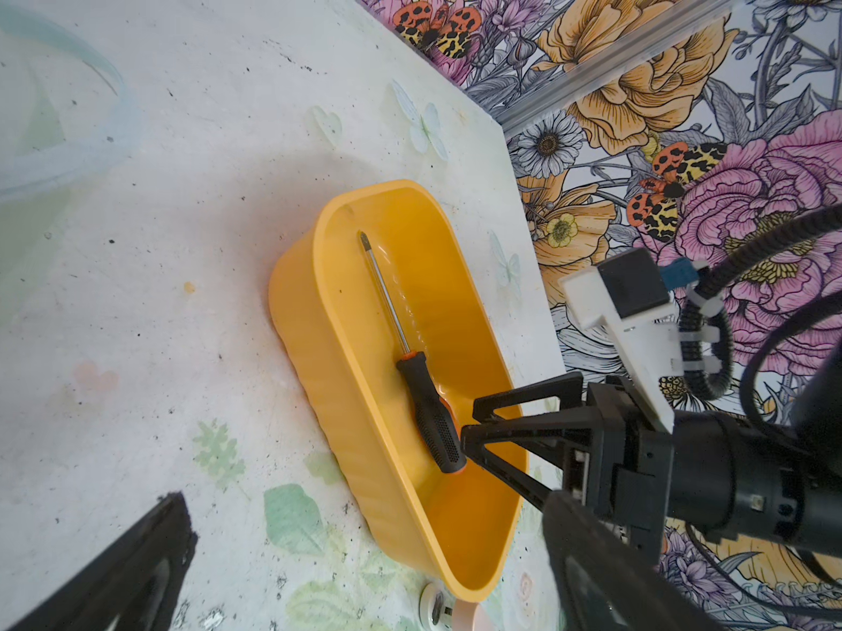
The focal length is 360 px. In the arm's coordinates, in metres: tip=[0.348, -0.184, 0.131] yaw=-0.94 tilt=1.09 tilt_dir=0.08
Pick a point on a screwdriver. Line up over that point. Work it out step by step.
Screwdriver: at (433, 418)
Where the gripper would land: (187, 498)
Gap right in the image ≈ 0.188 m
Gap up in the image ≈ 0.050 m
Image right, in the arm's axes = (cos(yaw), sin(yaw)) = (cos(-0.94), sin(-0.94)) = (0.590, -0.808)
Image up, in the arm's axes = (-sin(yaw), cos(yaw)) = (0.808, 0.590)
Move = gap right × image right + gap up × image up = 0.188 × (0.590, -0.808) + 0.050 × (0.808, 0.590) = (0.151, -0.122) m
New position = tip + move = (0.348, -0.184) + (0.151, -0.122) = (0.499, -0.306) m
Distance to move = √(0.151² + (-0.122)²) = 0.194 m
Lined up to begin with (within 0.02 m)? 0.194 ≥ 0.02, so no
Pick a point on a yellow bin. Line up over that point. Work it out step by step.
Yellow bin: at (394, 476)
Where the gripper would land: (187, 498)
Gap right in the image ≈ 0.079 m
Gap up in the image ≈ 0.009 m
Image right, in the arm's axes = (cos(yaw), sin(yaw)) = (cos(-0.94), sin(-0.94)) = (0.590, -0.808)
Image up, in the arm's axes = (-sin(yaw), cos(yaw)) = (0.808, 0.590)
Move = gap right × image right + gap up × image up = 0.079 × (0.590, -0.808) + 0.009 × (0.808, 0.590) = (0.054, -0.059) m
New position = tip + move = (0.348, -0.184) + (0.054, -0.059) = (0.402, -0.243) m
Distance to move = √(0.054² + (-0.059)²) = 0.080 m
Lined up to begin with (within 0.02 m)? 0.080 ≥ 0.02, so no
